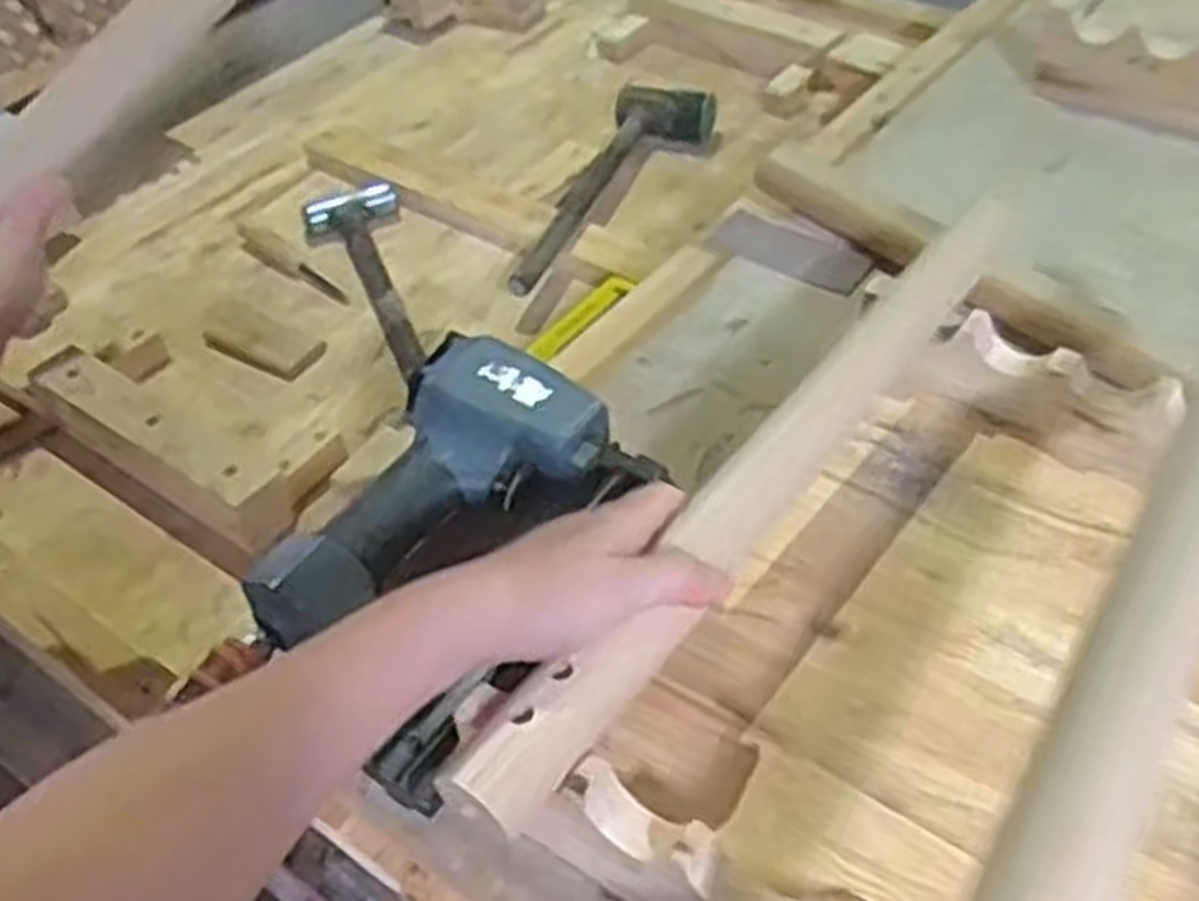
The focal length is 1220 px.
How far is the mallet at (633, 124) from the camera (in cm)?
110.5
